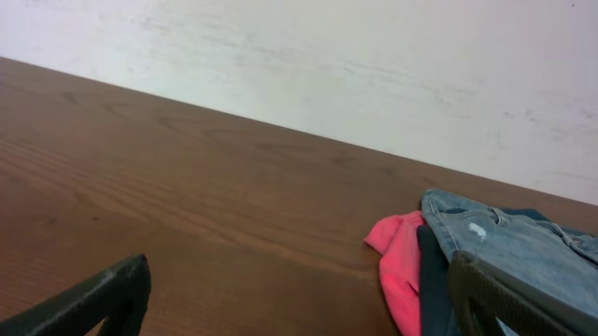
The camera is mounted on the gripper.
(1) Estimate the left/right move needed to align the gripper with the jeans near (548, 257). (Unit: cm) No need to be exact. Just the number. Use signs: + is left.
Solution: -28
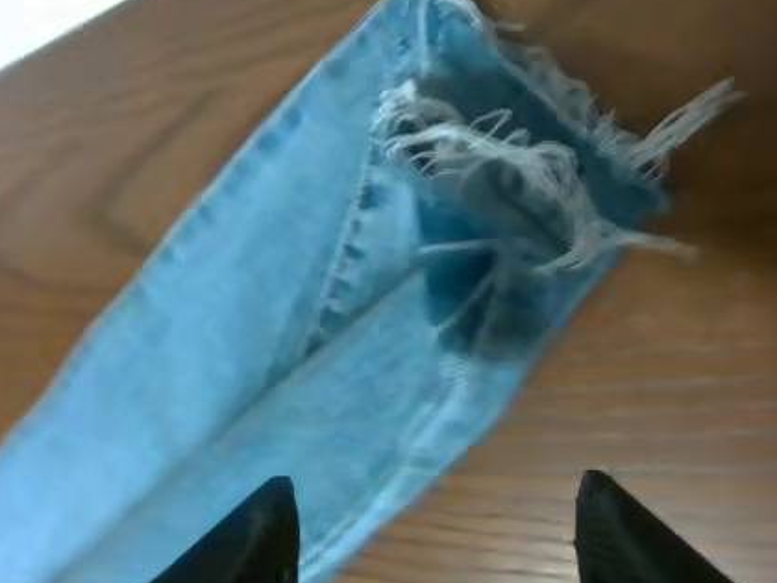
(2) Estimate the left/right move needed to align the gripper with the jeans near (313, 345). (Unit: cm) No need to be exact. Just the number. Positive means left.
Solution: 5
